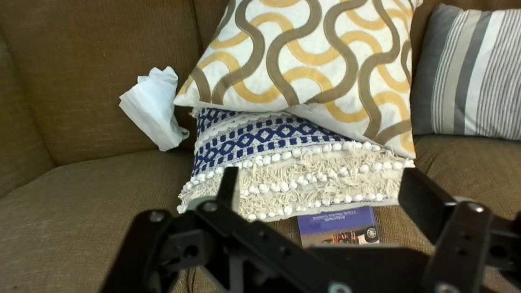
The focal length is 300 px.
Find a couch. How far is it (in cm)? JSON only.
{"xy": [87, 174], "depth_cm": 87.4}
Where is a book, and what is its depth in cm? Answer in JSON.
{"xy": [346, 226], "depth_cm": 61.3}
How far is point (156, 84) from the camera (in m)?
0.80
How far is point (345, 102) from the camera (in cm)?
52.4
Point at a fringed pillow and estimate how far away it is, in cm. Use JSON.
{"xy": [311, 172], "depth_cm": 53.7}
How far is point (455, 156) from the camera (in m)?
0.77
